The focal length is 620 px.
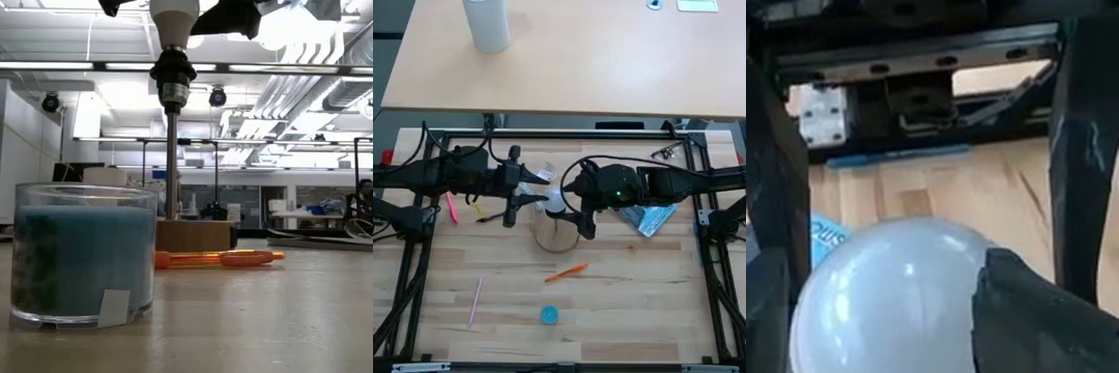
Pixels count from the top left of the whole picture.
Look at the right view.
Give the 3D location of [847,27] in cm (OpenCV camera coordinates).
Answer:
(-2.6, -4.8, 18.3)

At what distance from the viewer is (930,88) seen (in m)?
0.201

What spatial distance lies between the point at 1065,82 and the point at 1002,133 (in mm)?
494

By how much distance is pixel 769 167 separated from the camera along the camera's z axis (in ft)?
0.590

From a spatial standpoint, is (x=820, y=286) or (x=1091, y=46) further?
(x=1091, y=46)

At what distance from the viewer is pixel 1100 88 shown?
0.174 meters

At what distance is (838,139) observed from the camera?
650 mm

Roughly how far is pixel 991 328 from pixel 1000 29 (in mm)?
114

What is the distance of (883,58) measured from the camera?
0.186 meters

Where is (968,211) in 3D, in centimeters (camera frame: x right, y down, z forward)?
(3.1, 2.3, 58.8)

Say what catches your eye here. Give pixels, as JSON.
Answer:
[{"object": "bulb", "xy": [892, 330]}]

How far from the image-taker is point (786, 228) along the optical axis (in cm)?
18.1

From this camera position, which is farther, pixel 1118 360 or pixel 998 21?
pixel 998 21

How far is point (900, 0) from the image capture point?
0.562ft

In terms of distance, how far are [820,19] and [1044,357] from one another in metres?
0.134

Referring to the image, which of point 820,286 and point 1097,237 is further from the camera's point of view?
point 1097,237

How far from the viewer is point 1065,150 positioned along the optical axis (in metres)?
0.177

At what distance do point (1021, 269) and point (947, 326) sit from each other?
0.093ft
